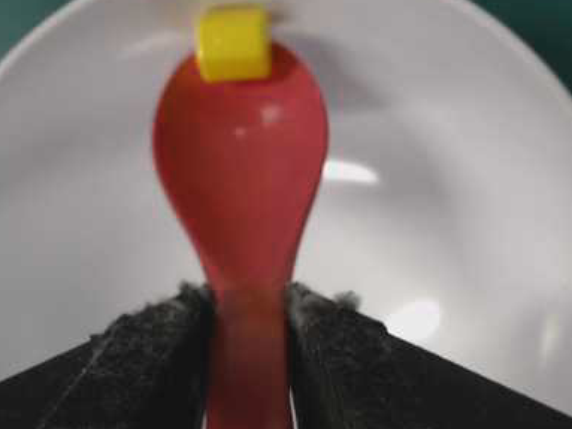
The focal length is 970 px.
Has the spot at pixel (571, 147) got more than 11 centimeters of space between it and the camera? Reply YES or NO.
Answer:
YES.
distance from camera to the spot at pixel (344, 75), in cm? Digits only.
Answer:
24.7
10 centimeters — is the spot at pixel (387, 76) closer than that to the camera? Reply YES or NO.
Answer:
NO.
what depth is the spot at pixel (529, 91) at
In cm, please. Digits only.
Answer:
21.6
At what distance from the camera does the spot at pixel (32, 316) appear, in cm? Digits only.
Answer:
24.6
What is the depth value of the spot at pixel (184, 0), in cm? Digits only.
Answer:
23.0
